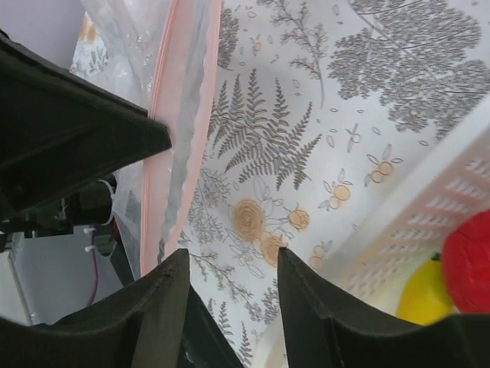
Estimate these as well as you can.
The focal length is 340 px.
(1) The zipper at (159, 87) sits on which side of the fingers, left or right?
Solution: Left.
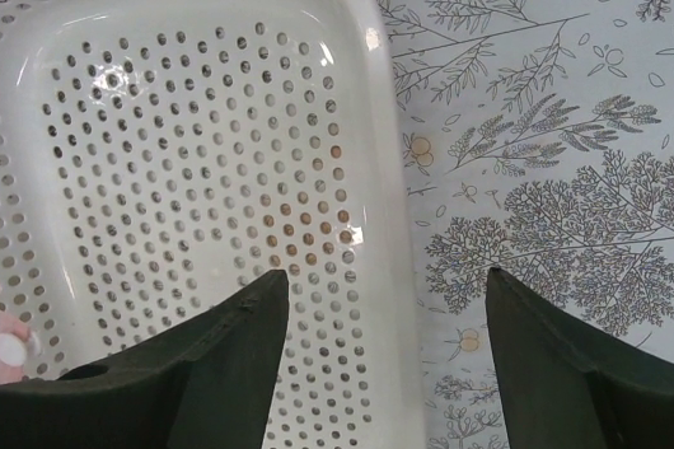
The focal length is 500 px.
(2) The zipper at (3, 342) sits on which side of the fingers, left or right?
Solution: Left.
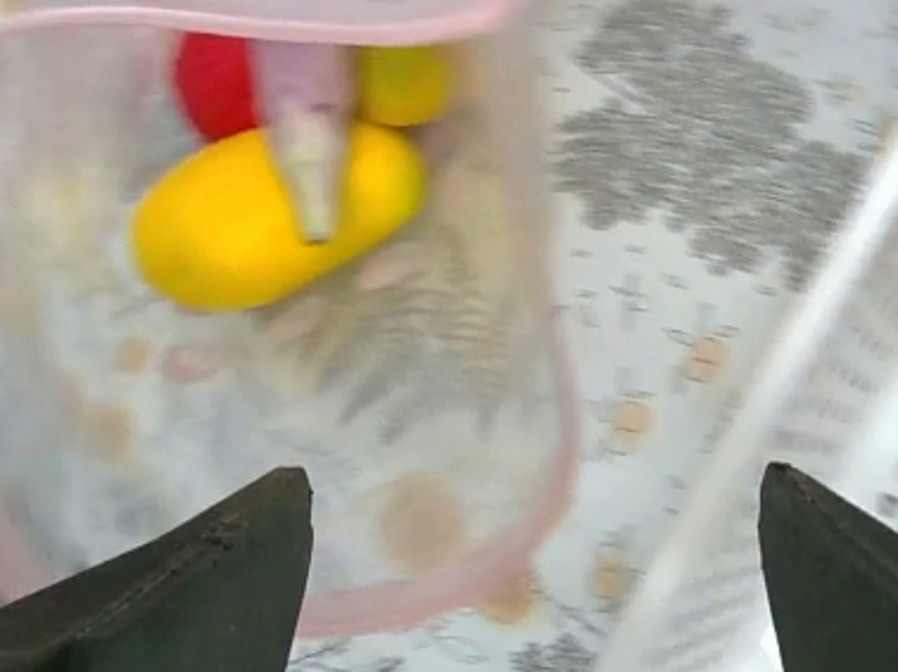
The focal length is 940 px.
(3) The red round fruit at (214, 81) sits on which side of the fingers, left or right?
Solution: Left.
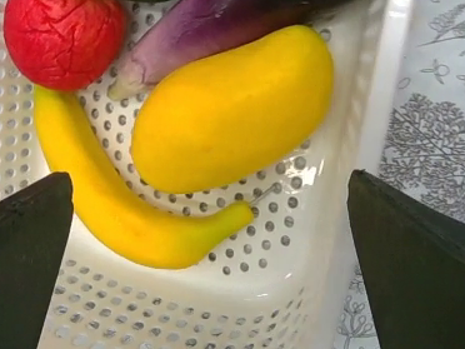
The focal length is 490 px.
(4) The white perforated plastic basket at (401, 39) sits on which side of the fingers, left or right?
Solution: Right.
